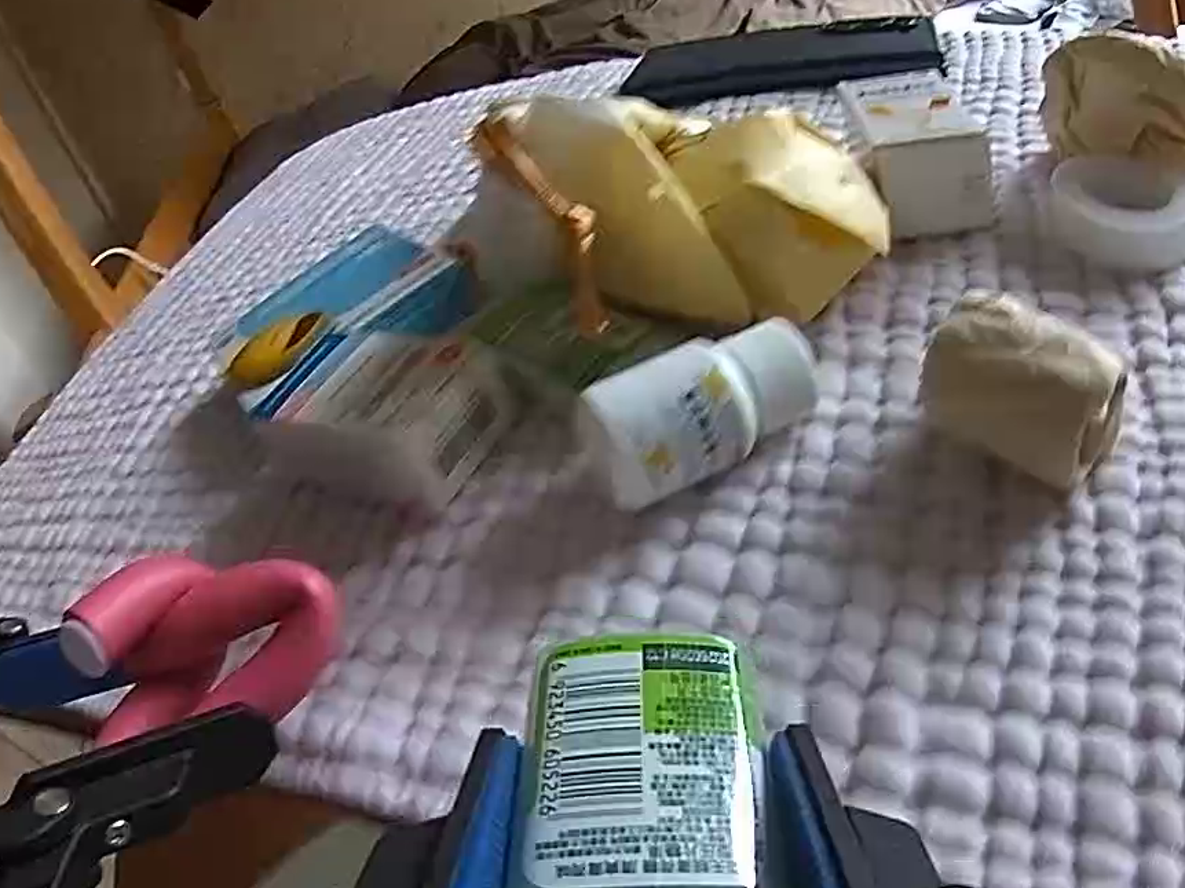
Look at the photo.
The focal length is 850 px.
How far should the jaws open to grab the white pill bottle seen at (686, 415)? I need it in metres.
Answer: 0.030 metres
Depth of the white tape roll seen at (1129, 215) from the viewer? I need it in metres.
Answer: 0.209 metres
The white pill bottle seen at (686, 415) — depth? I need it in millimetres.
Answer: 185 millimetres
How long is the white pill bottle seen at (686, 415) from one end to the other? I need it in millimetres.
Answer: 58 millimetres
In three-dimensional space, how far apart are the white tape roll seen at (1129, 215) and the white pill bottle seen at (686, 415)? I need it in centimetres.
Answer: 15.5 centimetres
